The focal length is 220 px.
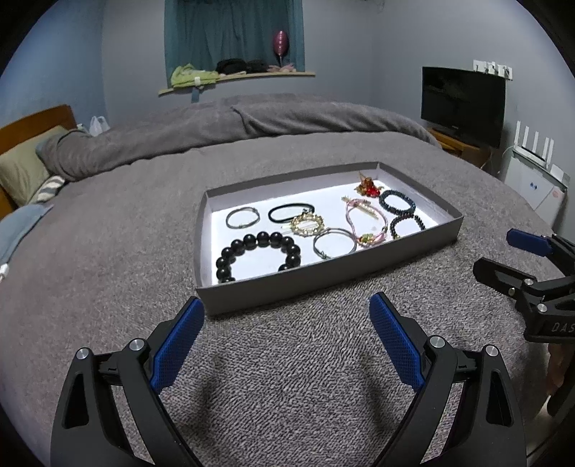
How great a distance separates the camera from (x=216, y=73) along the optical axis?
1701mm

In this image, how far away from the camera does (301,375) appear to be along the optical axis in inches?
4.89

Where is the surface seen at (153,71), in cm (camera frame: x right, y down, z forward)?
(-134.4, -166.7, 143.8)

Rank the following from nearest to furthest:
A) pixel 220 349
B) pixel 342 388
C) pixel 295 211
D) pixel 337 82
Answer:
pixel 342 388 < pixel 220 349 < pixel 295 211 < pixel 337 82

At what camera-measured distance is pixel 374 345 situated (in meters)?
0.137

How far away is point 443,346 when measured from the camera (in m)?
0.059

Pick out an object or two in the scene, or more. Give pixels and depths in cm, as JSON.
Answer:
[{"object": "tray", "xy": [323, 278], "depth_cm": 17.5}]

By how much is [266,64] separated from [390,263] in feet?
9.608

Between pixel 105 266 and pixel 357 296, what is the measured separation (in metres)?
0.315

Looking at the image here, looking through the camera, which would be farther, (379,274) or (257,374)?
(379,274)

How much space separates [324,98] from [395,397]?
1384 millimetres

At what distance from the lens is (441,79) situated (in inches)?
36.66

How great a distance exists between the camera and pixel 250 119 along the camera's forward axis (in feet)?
2.221

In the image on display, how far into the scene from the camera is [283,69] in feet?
6.261

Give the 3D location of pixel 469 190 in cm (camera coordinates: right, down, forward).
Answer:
(35.3, -9.0, 31.6)

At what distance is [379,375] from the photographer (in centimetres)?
12.2

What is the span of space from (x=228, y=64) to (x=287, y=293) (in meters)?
2.469

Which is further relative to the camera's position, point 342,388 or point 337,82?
point 337,82
